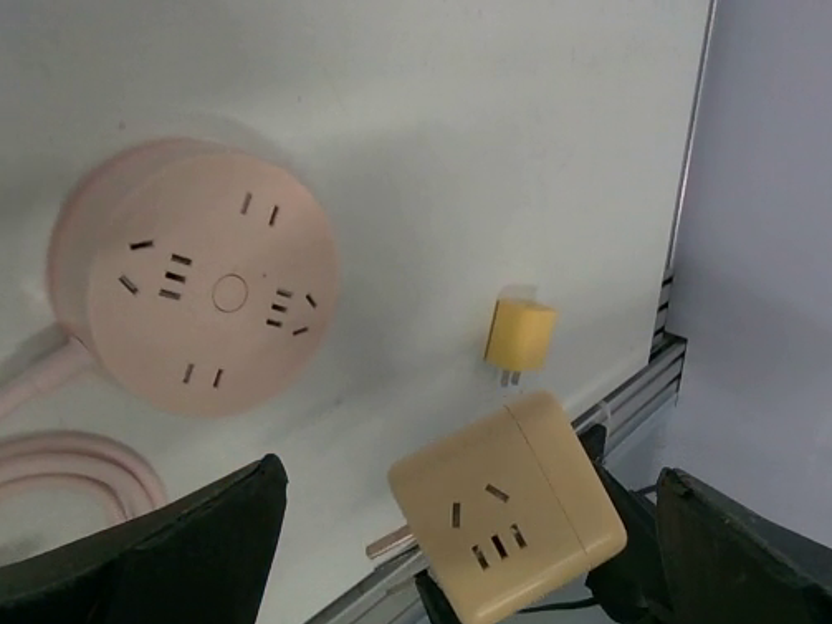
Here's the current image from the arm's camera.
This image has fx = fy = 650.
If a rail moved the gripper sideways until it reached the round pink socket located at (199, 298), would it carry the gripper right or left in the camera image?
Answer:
left
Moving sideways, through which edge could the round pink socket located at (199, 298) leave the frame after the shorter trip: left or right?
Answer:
left
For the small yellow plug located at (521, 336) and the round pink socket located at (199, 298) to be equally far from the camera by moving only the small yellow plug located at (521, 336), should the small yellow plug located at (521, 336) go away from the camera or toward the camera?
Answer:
toward the camera
